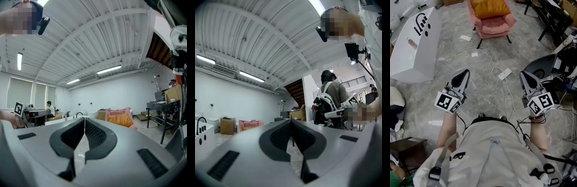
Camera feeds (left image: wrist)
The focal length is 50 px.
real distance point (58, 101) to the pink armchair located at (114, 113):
13 ft
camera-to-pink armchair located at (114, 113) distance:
5 ft
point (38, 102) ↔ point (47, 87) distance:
4 ft
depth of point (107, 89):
12 ft
